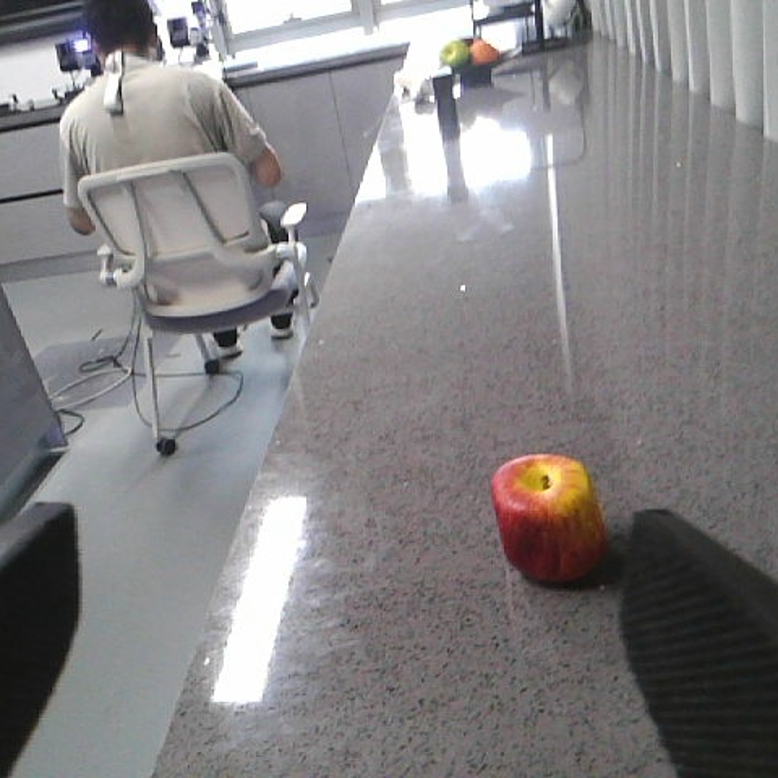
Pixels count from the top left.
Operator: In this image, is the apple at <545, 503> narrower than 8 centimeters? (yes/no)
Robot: Yes
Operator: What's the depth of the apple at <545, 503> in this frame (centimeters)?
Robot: About 46.9 centimeters
